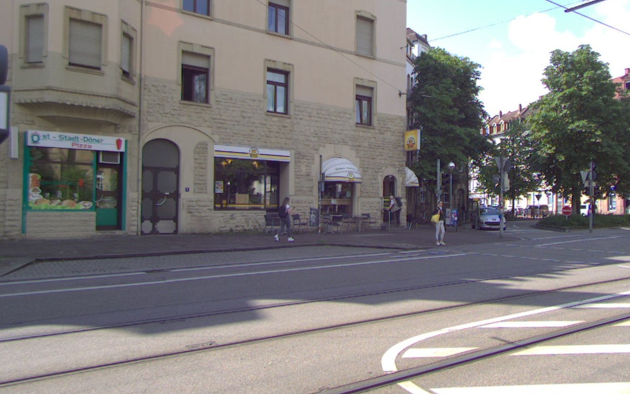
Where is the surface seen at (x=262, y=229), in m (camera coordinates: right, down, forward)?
(-2.27, 1.35, 20.41)

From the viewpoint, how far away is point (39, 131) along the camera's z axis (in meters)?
15.9

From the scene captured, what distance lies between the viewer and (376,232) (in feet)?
69.2

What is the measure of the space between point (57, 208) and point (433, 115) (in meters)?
24.7

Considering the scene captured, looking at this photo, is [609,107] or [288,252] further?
[609,107]

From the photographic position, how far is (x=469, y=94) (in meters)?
45.0

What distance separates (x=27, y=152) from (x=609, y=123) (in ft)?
131

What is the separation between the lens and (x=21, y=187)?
619 inches

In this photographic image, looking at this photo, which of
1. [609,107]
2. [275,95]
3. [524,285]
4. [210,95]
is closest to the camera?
[524,285]

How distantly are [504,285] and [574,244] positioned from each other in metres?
10.6

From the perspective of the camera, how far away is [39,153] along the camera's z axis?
19.1 meters

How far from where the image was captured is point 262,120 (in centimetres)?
2072

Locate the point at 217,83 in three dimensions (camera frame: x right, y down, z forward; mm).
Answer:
(-4041, -4533, 19618)

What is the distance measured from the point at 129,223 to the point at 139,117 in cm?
380

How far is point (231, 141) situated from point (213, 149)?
0.91 m

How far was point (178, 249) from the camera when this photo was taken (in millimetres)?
14347

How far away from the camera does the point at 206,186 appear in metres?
19.3

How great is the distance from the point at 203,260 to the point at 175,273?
2.72m

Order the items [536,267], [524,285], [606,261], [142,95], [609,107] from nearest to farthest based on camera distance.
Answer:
[524,285]
[536,267]
[606,261]
[142,95]
[609,107]

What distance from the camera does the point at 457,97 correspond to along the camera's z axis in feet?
129

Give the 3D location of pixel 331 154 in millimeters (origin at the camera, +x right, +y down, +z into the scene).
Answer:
(836, -2025, 22991)

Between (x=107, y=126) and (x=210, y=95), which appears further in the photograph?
(x=210, y=95)

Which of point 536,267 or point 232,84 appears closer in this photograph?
point 536,267
